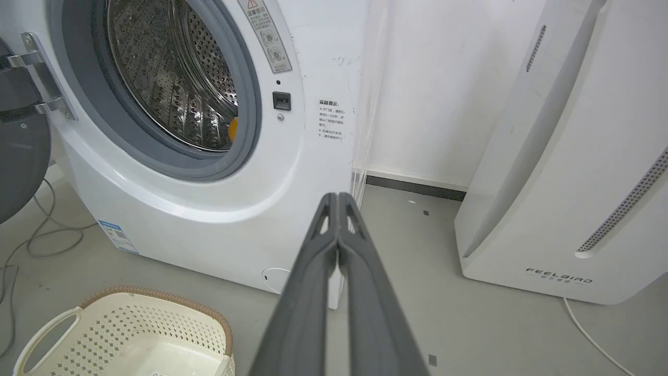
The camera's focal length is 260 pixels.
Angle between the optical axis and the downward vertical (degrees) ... 51 deg
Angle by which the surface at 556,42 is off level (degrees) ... 89 deg
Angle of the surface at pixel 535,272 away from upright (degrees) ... 5 deg
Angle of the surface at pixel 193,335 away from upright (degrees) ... 10 deg
